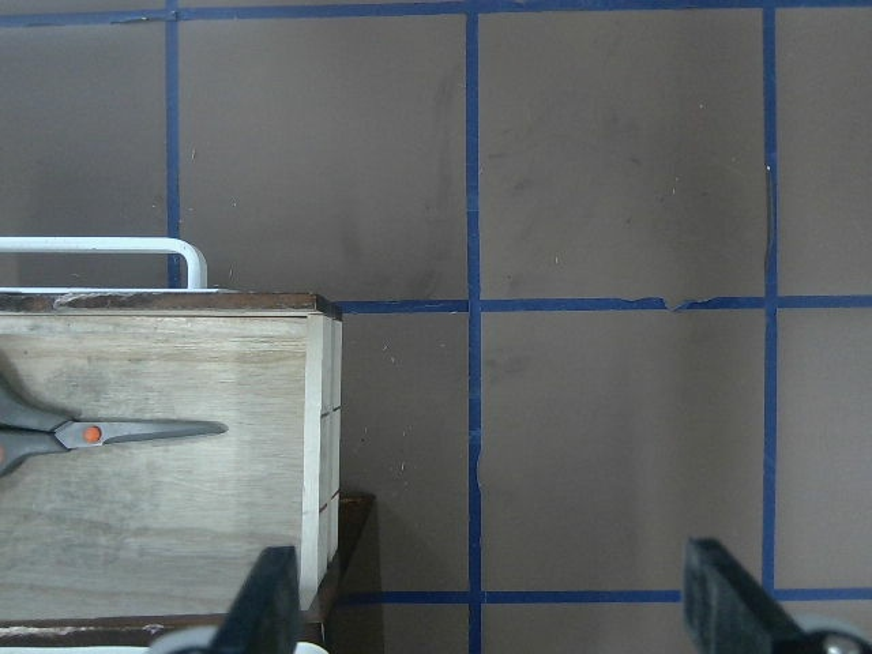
Horizontal and vertical move so the jaws point at the handle at x=10, y=244 (centimeters)? Return JSON. Positive means right and up.
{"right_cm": -26.4, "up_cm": 8.5}

How much more must the gripper move forward for its fingers to be level with the handle at x=10, y=244 (centimeters)? Return JSON.
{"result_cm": 21.4}

